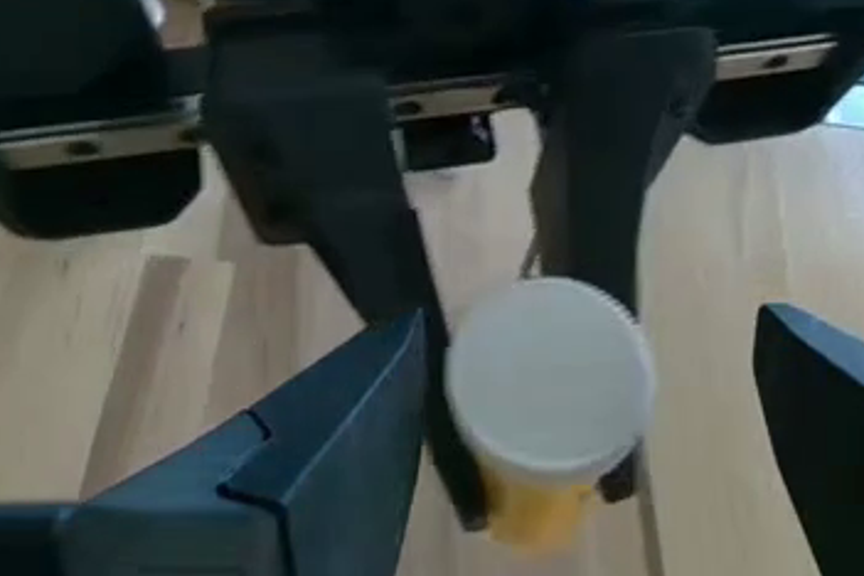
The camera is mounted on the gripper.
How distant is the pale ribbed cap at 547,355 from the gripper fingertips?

9mm.

